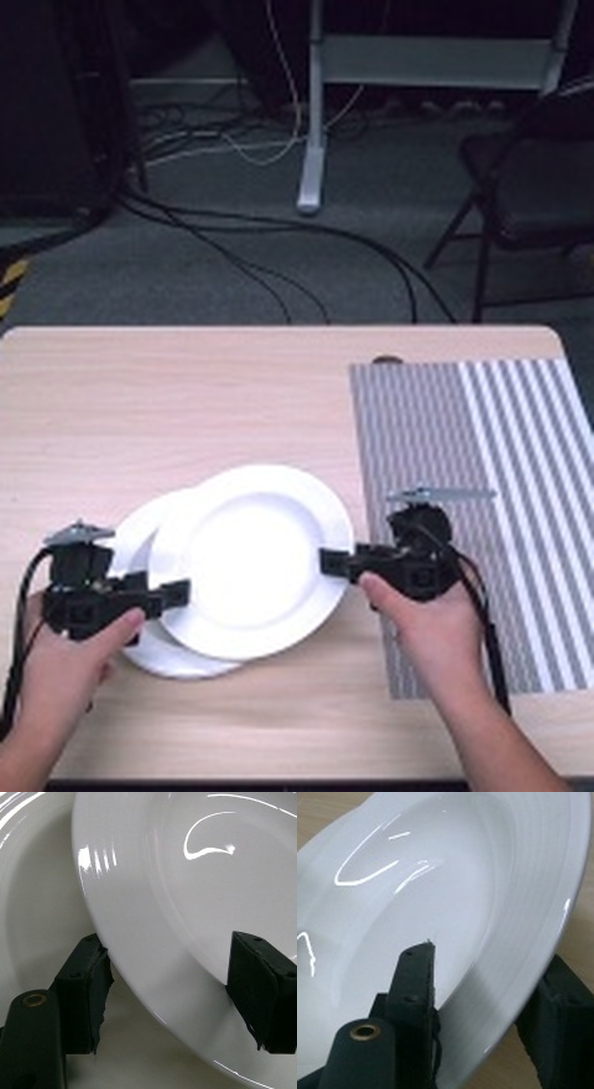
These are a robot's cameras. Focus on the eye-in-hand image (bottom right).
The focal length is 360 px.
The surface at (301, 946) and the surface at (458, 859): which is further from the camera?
surface at (301, 946)
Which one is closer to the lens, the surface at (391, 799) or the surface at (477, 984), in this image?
surface at (477, 984)
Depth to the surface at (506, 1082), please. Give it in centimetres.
16.7
